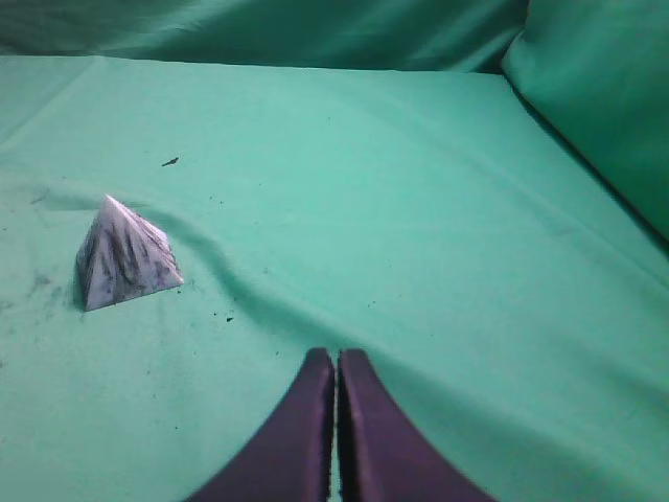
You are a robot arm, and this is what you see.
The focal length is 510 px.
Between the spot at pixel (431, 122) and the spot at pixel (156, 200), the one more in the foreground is the spot at pixel (156, 200).
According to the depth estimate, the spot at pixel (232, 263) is 347 millimeters from the camera.
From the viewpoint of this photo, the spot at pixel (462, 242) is 373 millimeters away.
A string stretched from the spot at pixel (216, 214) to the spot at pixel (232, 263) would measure 62 millimeters.
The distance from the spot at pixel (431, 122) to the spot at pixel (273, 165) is 178 millimeters.
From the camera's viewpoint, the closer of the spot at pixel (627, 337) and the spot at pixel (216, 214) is the spot at pixel (627, 337).
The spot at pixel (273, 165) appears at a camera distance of 455 millimeters.
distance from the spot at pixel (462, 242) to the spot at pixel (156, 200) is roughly 238 millimeters
